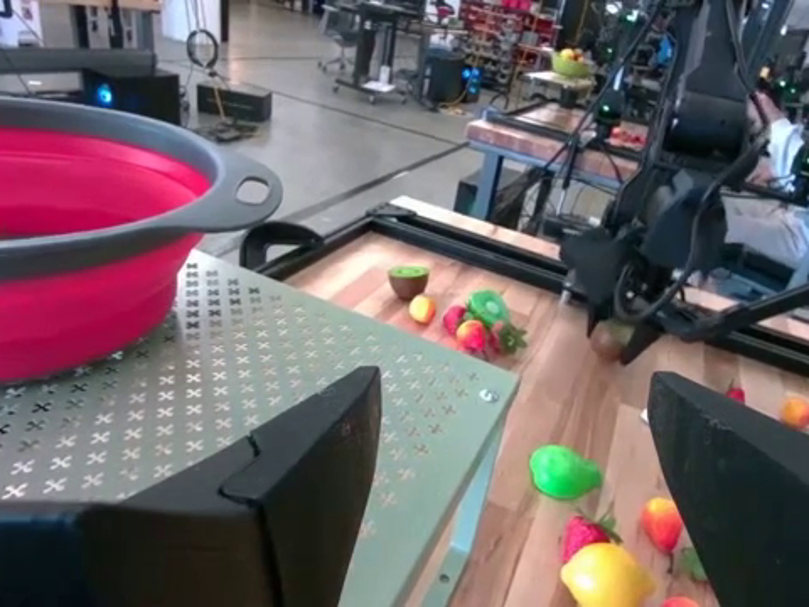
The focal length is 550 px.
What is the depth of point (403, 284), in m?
0.650
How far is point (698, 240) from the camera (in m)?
0.451
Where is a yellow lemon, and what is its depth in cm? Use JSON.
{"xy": [605, 579], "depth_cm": 33.6}
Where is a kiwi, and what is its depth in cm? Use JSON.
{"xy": [407, 277], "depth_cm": 64.7}
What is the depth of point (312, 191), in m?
3.424
